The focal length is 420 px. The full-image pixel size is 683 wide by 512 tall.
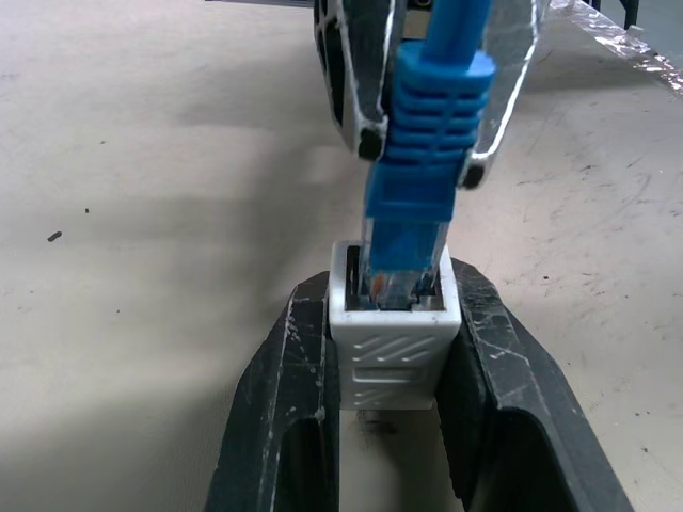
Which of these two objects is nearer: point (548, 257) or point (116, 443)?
point (116, 443)

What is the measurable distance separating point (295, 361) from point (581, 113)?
0.456 ft

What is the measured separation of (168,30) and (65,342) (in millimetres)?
160

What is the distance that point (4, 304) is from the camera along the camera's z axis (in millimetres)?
94

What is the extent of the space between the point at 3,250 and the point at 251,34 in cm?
13.4

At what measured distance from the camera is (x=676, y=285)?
0.327ft

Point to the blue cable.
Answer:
(427, 149)

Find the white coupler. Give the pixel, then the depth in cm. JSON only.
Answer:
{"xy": [394, 357], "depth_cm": 7.4}

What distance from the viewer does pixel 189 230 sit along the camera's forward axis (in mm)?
108

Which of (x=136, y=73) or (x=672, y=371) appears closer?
(x=672, y=371)

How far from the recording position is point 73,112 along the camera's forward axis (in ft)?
0.480

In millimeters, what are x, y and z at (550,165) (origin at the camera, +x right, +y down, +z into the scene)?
(63, -28, 127)

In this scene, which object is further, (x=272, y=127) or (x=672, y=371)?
(x=272, y=127)

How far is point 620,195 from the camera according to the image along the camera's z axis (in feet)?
0.392

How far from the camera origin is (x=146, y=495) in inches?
2.74

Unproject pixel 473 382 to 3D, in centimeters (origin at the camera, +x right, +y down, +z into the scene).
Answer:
(2.0, 1.9, 6.3)

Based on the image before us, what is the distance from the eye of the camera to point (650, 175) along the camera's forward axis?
4.94 inches

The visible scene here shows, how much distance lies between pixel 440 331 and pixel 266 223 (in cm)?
5.9

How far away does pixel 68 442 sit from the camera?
7.5cm
